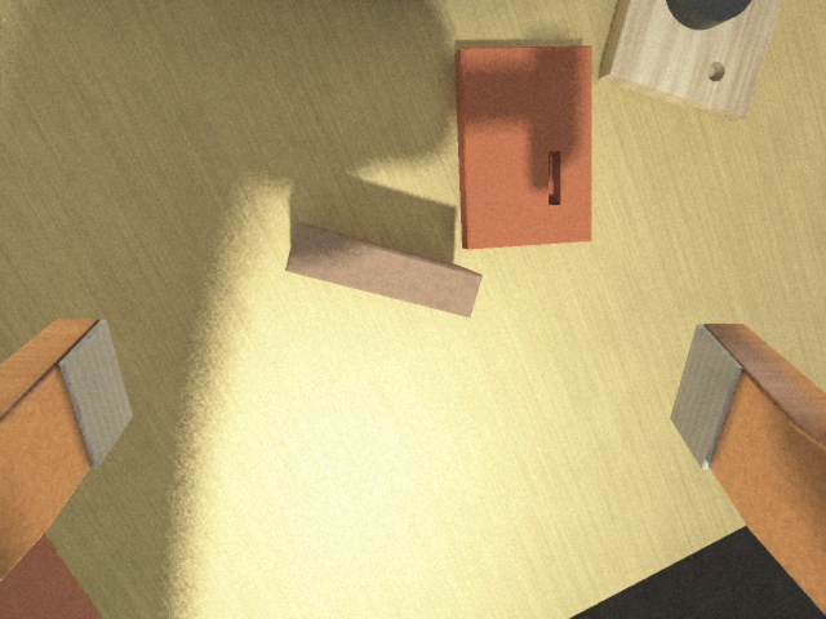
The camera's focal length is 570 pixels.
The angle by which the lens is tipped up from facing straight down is 13 degrees.
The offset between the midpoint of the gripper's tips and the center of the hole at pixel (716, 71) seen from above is 15 cm.
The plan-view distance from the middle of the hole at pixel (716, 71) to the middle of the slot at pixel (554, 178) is 7 cm.
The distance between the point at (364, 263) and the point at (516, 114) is 8 cm.
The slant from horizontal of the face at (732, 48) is 0 degrees.
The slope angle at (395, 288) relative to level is 1 degree.
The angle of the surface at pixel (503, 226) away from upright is 90 degrees.
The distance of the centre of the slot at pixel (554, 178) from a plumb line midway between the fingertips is 8 cm.
